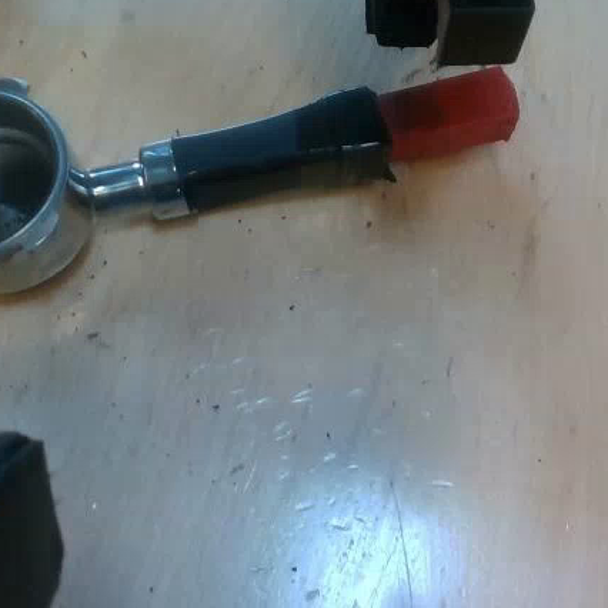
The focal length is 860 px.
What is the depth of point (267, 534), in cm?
25.9
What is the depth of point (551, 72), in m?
0.330
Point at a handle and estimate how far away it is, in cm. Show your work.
Position in the image: (331, 143)
Endpoints: (177, 173), (387, 131)
Size in the image = √((387 − 177)² + (173 − 131)²) = 214 px
Real size ≈ 7.0 cm
Depth = focal length × real size / size in the image = 860 × 7.0 / 214 = 28.1 cm
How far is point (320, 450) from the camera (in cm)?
27.0
